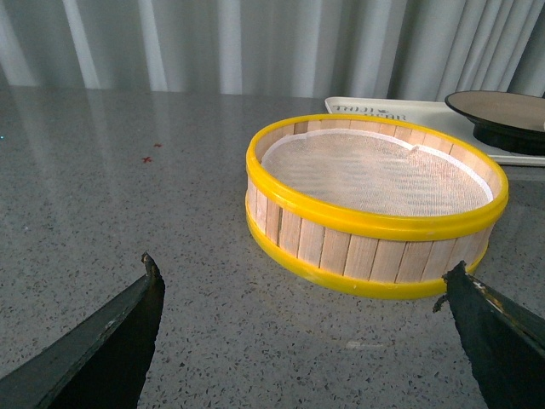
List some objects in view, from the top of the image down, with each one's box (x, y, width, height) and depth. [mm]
- white tray: [325, 97, 220, 69]; 655 mm
- yellow rimmed wooden basket: [245, 114, 263, 185]; 228 mm

